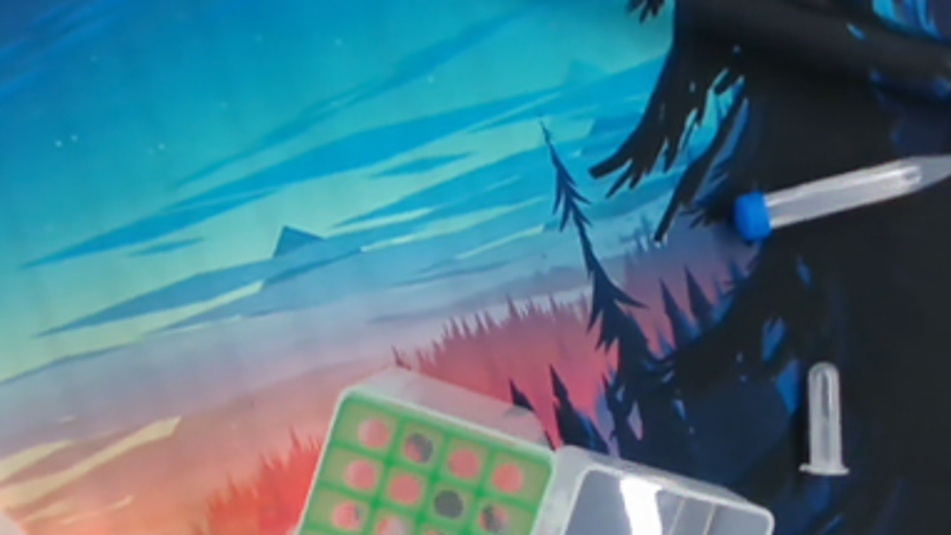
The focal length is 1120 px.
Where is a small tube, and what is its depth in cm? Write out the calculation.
Location: (822, 464)
Endpoints: (825, 364), (825, 474)
Size in pixels = 474 - 364 = 110 px
Real size ≈ 5.3 cm
Distance = focal length × real size / size in pixels = 1120 × 5.3 / 110 = 54.0 cm
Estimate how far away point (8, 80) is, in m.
0.550
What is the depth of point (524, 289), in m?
0.547
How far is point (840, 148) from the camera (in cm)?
53.3
